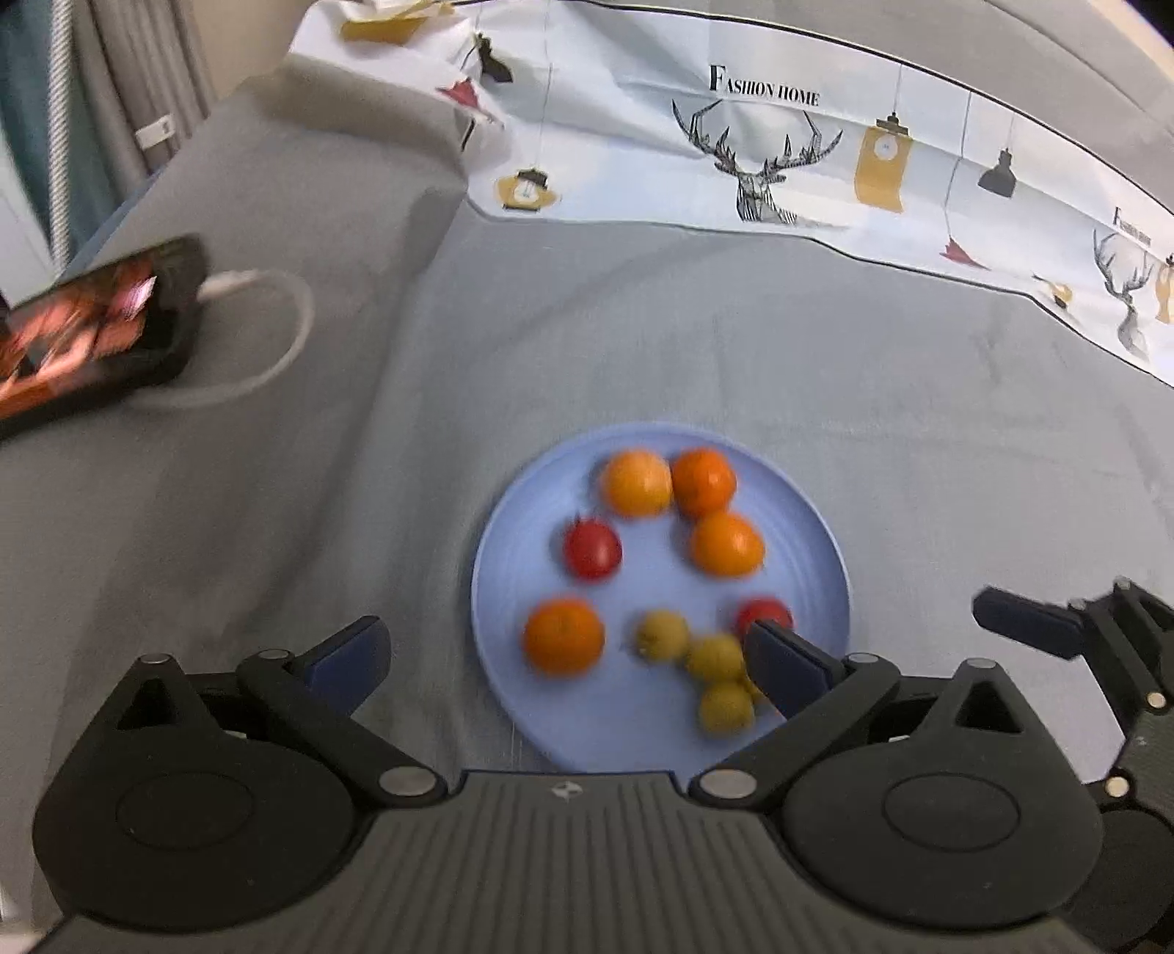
Camera distance of the blue plate near (822, 544) in millimetres? Answer in JSON.
=> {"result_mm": 278}
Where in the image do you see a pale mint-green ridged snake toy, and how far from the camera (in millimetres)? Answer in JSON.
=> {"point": null, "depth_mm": null}
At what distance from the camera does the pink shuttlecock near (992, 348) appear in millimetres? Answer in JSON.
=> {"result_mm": null}
